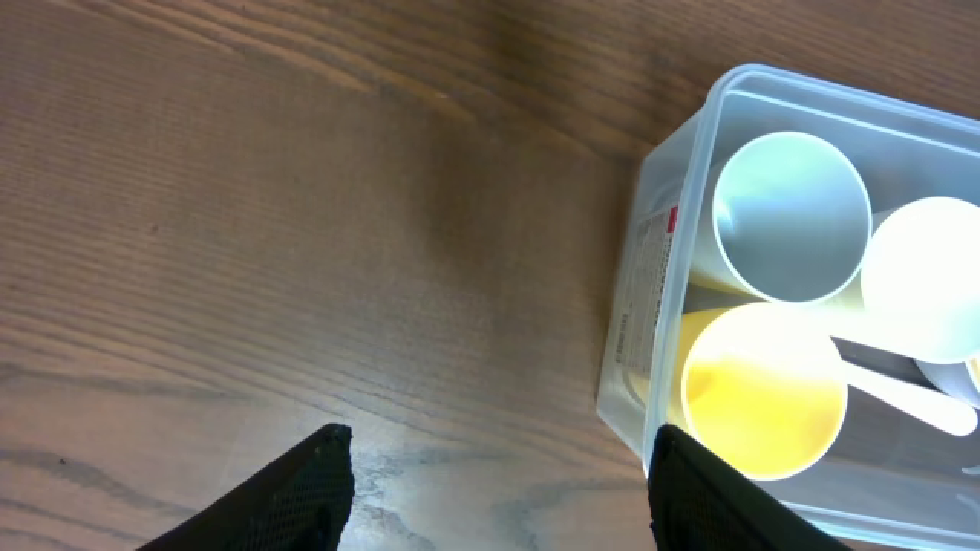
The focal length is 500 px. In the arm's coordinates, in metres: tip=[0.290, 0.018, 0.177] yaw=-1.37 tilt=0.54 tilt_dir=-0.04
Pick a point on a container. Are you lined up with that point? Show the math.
Container: pixel (890, 490)
Going straight down, the gripper lands at: (442, 357)
Error right in the image: about 0.284 m
Error up in the image: about -0.084 m
Image right, in the arm's axes = (cos(yaw), sin(yaw)) = (cos(-1.37), sin(-1.37)) = (0.199, -0.980)
Image up, in the arm's axes = (-sin(yaw), cos(yaw)) = (0.980, 0.199)
Move = error right * image right + error up * image up = 0.284 * (0.199, -0.980) + (-0.084) * (0.980, 0.199) = (-0.026, -0.295) m
Goal = tip + move = (0.290, 0.018) + (-0.026, -0.295) = (0.264, -0.277) m
Distance to move = sqrt((-0.026)^2 + (-0.295)^2) = 0.296 m
Lined up (within 0.02 m)? 0.296 >= 0.02, so no
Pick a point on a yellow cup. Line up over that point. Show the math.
Yellow cup: pixel (757, 392)
Going straight down, the gripper lands at: (442, 357)
Error right in the image: about 0.156 m
Error up in the image: about -0.013 m
Image right, in the arm's axes = (cos(yaw), sin(yaw)) = (cos(-1.37), sin(-1.37)) = (0.199, -0.980)
Image up, in the arm's axes = (-sin(yaw), cos(yaw)) = (0.980, 0.199)
Move = error right * image right + error up * image up = 0.156 * (0.199, -0.980) + (-0.013) * (0.980, 0.199) = (0.018, -0.155) m
Goal = tip + move = (0.290, 0.018) + (0.018, -0.155) = (0.308, -0.137) m
Distance to move = sqrt(0.018^2 + (-0.155)^2) = 0.156 m
Lined up already (within 0.02 m)? 0.156 >= 0.02, so no
